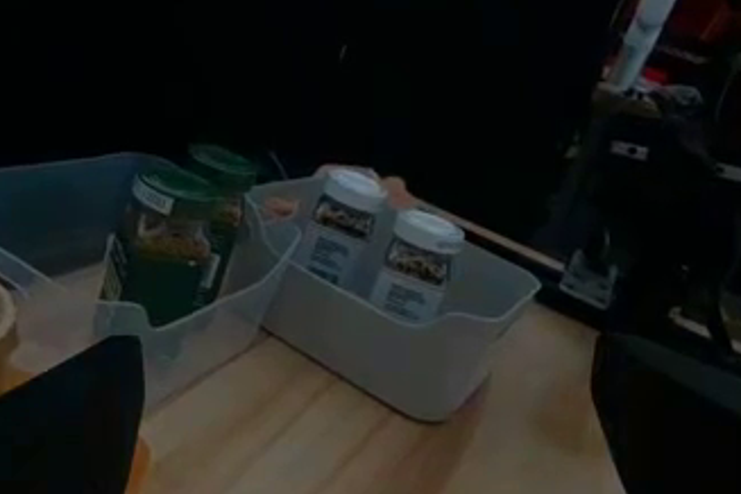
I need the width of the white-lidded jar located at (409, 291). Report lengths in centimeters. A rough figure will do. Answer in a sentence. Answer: The estimated width of the white-lidded jar located at (409, 291) is 4 cm.
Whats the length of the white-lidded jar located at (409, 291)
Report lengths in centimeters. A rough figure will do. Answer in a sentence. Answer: The longest side of the white-lidded jar located at (409, 291) is approximately 7 cm.
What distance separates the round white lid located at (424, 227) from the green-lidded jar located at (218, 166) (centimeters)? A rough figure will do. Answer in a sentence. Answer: The real-world distance between the round white lid located at (424, 227) and the green-lidded jar located at (218, 166) is approximately 13 cm.
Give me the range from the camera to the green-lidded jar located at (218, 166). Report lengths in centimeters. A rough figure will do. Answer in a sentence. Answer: The camera is separated from the green-lidded jar located at (218, 166) by 41 cm.
